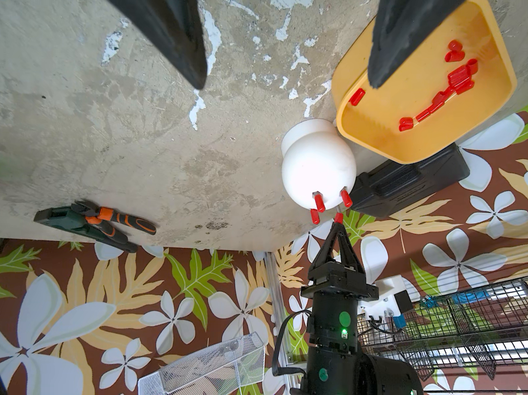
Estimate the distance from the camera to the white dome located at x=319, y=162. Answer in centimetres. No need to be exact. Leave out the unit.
30
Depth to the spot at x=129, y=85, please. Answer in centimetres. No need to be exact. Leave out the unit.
26
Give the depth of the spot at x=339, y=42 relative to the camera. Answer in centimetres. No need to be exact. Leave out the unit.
25
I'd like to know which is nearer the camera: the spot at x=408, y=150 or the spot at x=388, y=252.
spot at x=408, y=150
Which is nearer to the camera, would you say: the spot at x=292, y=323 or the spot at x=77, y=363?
spot at x=77, y=363
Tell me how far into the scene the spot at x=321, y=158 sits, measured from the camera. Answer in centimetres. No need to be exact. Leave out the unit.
30
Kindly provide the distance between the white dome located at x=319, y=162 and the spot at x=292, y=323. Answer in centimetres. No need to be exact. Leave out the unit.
71
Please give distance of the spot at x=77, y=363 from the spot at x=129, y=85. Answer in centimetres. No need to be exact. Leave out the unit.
55
